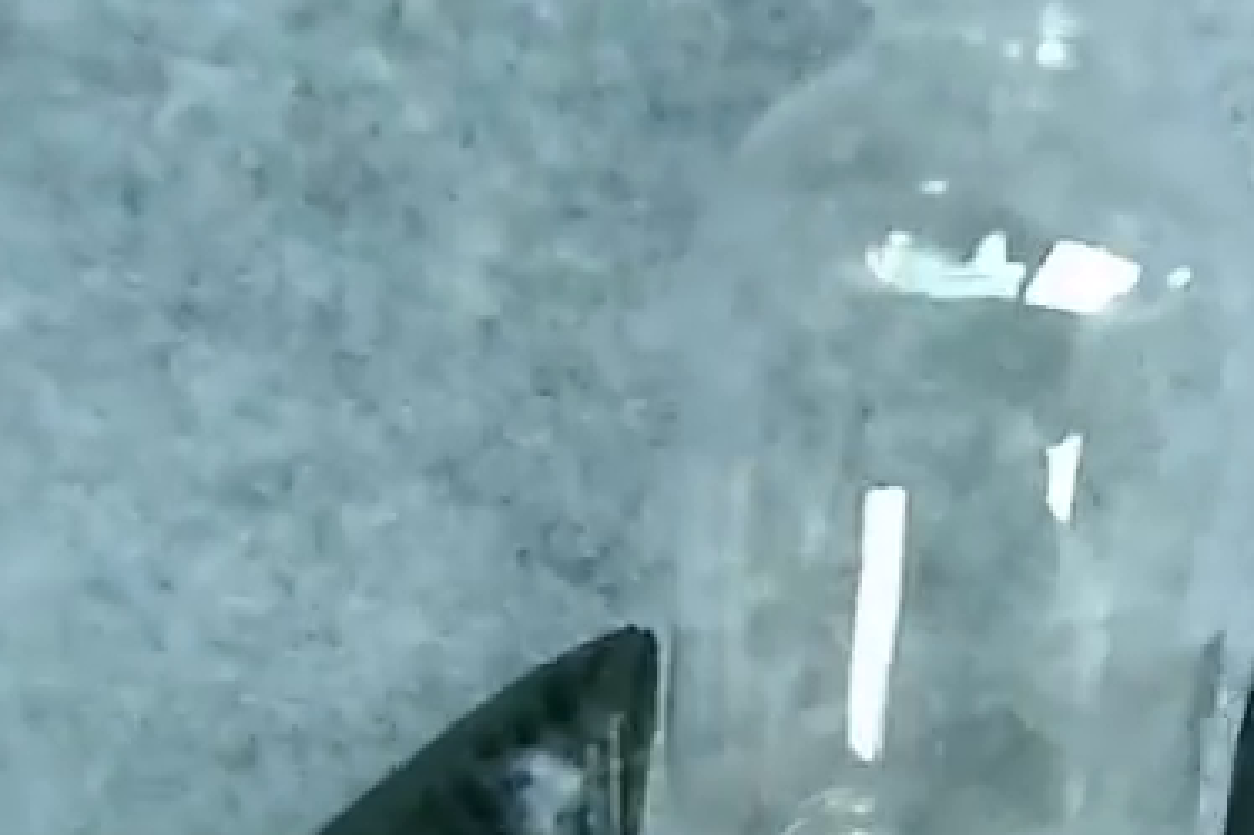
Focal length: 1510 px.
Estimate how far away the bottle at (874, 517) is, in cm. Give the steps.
Physical size ≈ 4.9 cm
Opposite edges: (674, 508), (1227, 535)
Apparent size = √((1227 − 674)² + (535 − 508)²) = 554 px
Distance = focal length × physical size / apparent size = 1510 × 4.9 / 554 = 13.4 cm
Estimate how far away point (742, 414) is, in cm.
13.1
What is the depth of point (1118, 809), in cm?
14.3
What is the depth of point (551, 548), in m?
0.135
